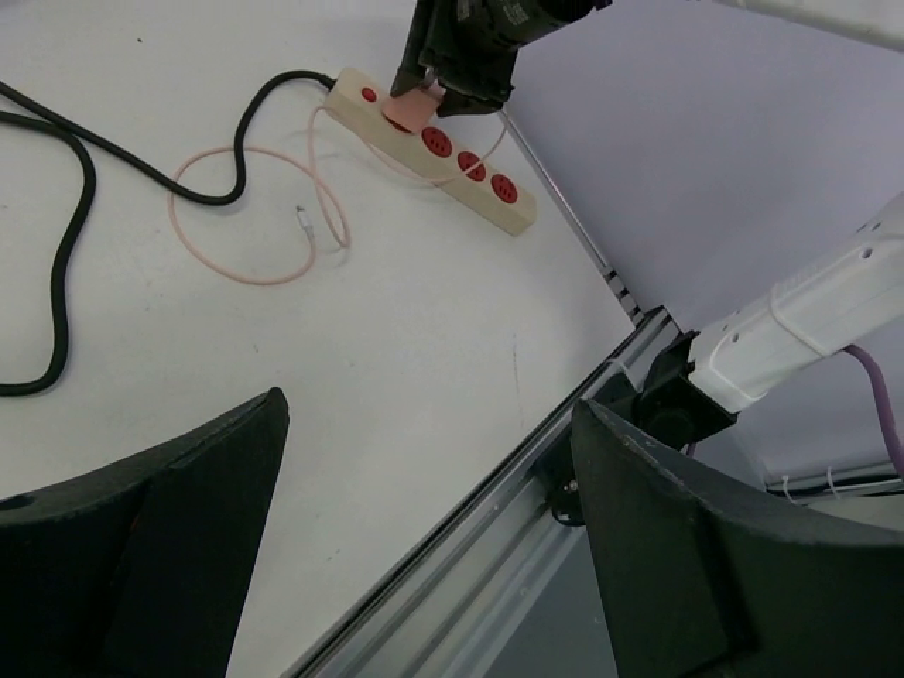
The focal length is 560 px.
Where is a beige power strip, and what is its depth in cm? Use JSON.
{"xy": [434, 156], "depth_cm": 55.0}
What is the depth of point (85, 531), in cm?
6.7
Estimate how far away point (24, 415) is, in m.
0.290
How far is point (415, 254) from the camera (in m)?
0.519
